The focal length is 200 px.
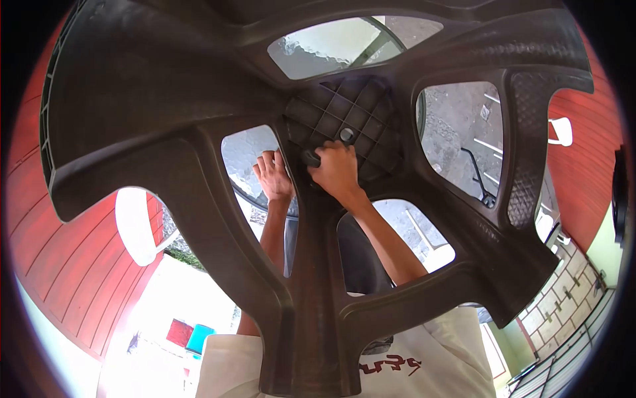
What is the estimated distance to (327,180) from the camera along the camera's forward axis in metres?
0.393

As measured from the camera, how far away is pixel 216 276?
0.502 ft

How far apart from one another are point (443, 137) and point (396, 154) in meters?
1.052

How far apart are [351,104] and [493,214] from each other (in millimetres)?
379

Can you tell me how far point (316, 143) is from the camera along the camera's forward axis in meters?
0.482

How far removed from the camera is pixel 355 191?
0.387 metres

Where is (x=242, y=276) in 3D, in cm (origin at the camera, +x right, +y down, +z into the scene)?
(-7.9, 8.2, 18.9)

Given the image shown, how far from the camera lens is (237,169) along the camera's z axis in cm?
49.5

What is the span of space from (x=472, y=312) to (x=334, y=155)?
0.414m

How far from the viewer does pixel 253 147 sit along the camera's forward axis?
46.8 centimetres

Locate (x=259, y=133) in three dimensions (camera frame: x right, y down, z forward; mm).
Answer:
(-141, -153, 457)

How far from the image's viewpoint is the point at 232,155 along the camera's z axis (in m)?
0.480

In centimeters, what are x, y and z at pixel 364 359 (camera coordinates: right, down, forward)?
(6.7, 23.8, 22.4)

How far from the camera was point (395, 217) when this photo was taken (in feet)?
4.815

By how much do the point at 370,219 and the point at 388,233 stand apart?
0.045 meters

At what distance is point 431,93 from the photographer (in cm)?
107.5

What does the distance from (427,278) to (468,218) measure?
0.128 m
